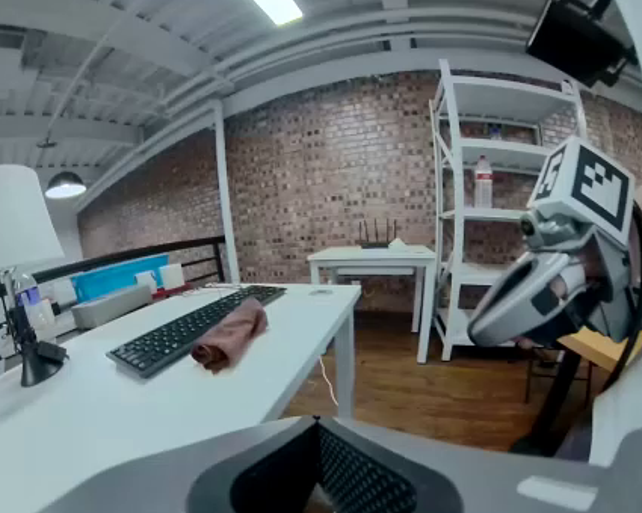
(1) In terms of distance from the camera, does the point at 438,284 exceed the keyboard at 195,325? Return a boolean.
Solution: True
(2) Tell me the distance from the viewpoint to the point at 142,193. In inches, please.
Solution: 122.7 in.
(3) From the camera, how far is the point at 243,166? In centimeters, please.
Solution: 246.7 cm.
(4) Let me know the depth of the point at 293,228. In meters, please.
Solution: 2.372 m.
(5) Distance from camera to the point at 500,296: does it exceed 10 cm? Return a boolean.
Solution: True
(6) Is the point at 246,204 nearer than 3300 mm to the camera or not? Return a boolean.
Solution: True
